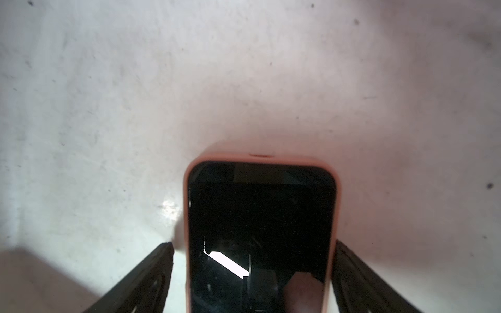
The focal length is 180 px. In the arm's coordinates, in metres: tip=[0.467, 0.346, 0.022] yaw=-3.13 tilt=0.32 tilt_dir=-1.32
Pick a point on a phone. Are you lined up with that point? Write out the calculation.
Phone: pixel (260, 217)
Where the gripper would land: (248, 255)
Gap right in the picture: about 0.006 m
Gap up in the picture: about 0.026 m
Picture right, in the arm's axes = (cos(yaw), sin(yaw)) = (cos(-3.13), sin(-3.13)) = (-1.000, -0.012)
Picture up, in the arm's axes = (-sin(yaw), cos(yaw)) = (0.012, -1.000)
Move = gap right * picture right + gap up * picture up = 0.006 * (-1.000, -0.012) + 0.026 * (0.012, -1.000) = (-0.006, -0.026) m
Target = tip + move = (0.467, 0.346) + (-0.006, -0.026) = (0.461, 0.320) m
Distance to move = sqrt((-0.006)^2 + (-0.026)^2) = 0.027 m
Lined up (within 0.02 m)? 0.027 >= 0.02, so no
